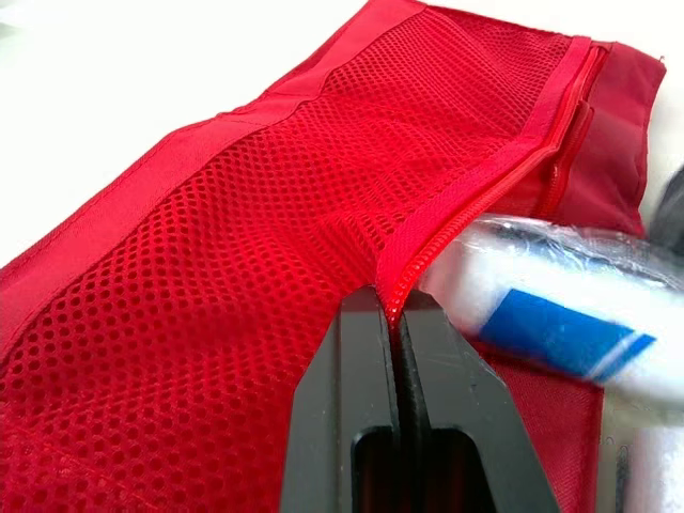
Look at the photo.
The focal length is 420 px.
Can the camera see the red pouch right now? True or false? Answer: True
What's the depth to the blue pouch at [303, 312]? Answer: There isn't a blue pouch in this view.
